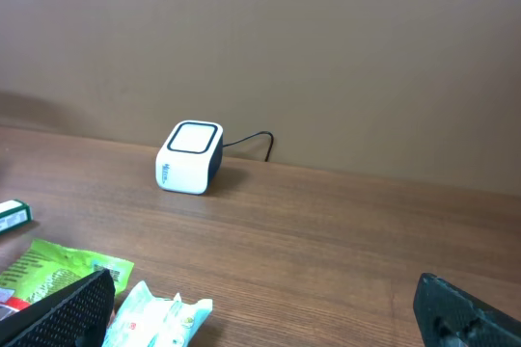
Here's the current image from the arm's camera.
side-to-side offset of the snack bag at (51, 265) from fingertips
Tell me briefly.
Probably 8.4 inches to the left.
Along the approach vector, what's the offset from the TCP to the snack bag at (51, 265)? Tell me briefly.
Close to 6.7 inches.
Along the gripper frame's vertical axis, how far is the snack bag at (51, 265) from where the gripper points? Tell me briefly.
It's 5.6 inches down.
